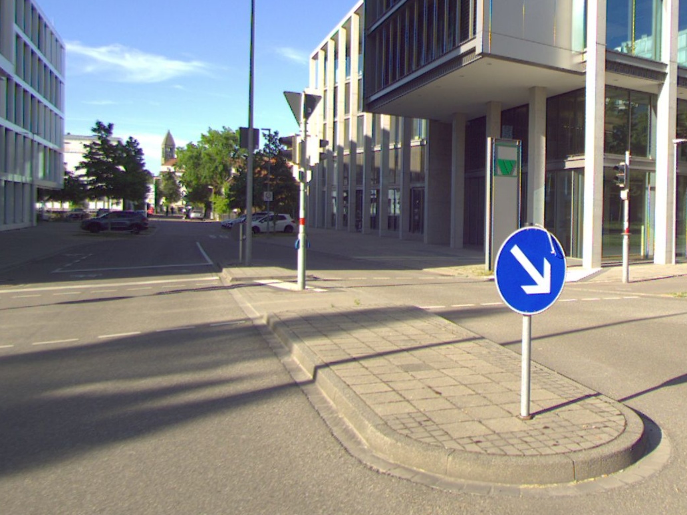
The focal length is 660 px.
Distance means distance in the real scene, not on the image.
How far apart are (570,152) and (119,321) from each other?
21.4 m

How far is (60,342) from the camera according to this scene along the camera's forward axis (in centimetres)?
846

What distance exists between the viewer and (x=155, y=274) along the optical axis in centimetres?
1762

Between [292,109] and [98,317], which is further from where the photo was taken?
[292,109]

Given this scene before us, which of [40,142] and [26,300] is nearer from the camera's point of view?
[26,300]

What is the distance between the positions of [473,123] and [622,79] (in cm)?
1207

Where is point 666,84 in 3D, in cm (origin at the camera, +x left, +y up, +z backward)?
(-1226, 633, -2342)

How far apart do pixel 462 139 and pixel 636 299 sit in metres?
21.5

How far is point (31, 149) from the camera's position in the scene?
54.6m

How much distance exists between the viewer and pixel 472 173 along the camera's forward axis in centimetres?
3592

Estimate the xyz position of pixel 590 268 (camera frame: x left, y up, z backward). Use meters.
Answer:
(-7.88, -0.38, -20.18)

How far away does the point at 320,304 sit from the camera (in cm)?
1034

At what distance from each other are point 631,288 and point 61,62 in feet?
222

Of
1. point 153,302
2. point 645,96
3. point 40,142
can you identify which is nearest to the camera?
point 153,302

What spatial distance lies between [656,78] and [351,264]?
13511 millimetres

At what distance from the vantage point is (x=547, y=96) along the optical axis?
998 inches

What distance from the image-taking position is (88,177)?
45286mm

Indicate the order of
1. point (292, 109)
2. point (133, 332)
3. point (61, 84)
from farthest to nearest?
point (61, 84)
point (292, 109)
point (133, 332)

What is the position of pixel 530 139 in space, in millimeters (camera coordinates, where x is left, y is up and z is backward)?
(-7573, 4591, -25761)

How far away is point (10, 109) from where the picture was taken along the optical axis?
161ft

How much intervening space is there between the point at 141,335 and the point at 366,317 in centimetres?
281

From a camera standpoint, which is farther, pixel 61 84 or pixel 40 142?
pixel 61 84

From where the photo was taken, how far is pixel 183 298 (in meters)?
12.6
